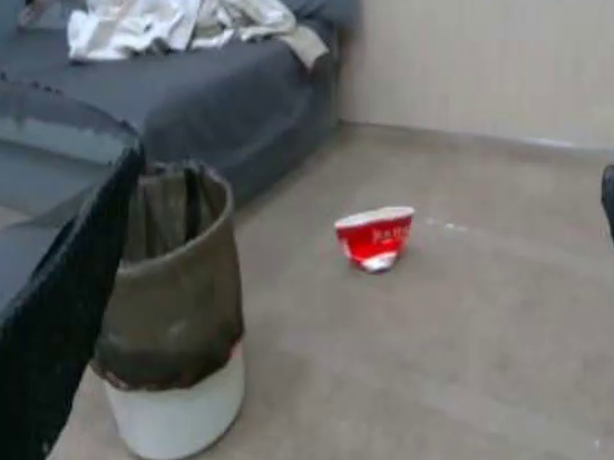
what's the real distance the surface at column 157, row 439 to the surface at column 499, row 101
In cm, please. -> Roughly 109.2 centimeters
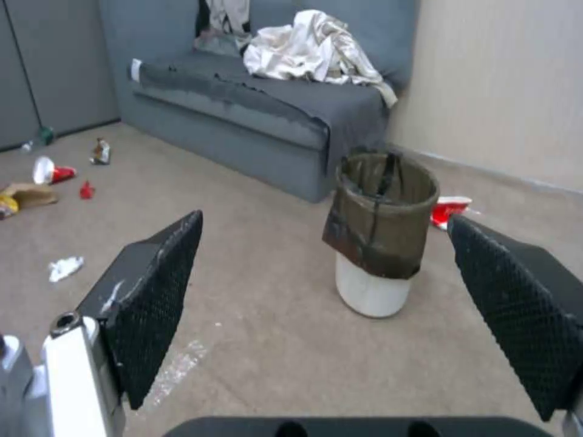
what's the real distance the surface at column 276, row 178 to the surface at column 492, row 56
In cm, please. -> Roughly 104.4 centimeters
